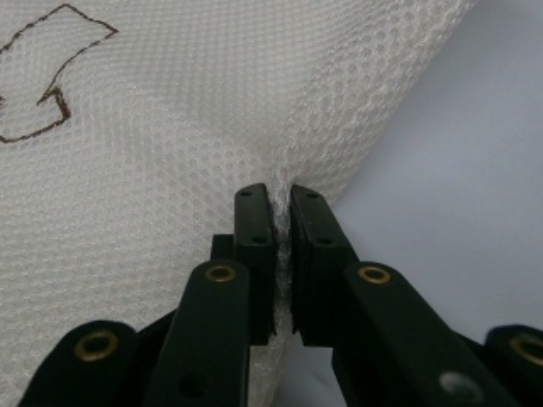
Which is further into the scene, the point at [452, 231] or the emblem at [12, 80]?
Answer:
Looks like the emblem at [12, 80].
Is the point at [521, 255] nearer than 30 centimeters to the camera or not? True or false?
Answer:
true
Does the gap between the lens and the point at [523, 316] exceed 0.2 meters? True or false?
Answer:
false
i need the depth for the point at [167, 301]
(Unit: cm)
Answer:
Roughly 9.9 centimeters.
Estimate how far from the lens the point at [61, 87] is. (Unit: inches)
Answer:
About 5.9 inches from the camera.
